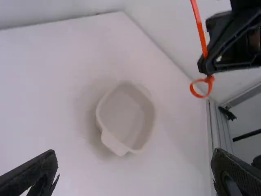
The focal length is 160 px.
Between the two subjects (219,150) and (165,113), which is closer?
(219,150)

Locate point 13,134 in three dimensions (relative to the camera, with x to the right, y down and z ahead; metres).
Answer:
(-0.186, 0.053, 0.242)

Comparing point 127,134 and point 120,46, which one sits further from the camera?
point 120,46

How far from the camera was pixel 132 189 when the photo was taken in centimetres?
31.5

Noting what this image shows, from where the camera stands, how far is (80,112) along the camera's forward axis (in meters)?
0.339

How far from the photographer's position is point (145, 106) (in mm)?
460

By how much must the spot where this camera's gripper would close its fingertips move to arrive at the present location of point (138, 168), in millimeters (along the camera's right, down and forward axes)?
(8, 117, 257)

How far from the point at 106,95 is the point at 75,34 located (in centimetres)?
25.0

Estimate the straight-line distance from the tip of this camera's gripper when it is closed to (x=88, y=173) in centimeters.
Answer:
22.4

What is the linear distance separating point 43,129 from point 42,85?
0.097 metres

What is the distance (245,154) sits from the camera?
0.825 m

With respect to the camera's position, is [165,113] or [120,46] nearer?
[165,113]

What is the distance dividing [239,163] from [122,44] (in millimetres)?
624

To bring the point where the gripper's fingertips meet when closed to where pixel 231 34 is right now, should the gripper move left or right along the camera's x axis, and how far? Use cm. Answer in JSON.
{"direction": "right", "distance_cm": 10.3}

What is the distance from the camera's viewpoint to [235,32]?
0.166 m

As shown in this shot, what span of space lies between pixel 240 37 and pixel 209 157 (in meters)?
0.505

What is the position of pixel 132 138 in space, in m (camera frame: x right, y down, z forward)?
(-0.004, 0.094, 0.386)

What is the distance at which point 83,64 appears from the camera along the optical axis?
0.428 metres

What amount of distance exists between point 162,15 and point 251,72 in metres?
0.530

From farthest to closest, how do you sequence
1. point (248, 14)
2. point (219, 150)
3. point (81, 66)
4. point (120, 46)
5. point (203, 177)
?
point (120, 46) > point (203, 177) > point (81, 66) > point (248, 14) > point (219, 150)

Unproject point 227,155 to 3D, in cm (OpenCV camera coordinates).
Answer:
(4.7, 2.9, 8.0)

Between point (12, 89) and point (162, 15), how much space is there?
758mm

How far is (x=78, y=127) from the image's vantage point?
1.041 ft

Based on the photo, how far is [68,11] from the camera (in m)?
0.499

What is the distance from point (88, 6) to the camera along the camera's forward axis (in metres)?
0.578

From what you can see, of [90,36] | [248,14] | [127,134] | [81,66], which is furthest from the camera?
[90,36]

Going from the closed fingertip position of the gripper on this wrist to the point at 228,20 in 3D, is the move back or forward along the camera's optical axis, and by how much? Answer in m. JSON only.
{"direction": "forward", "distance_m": 0.088}
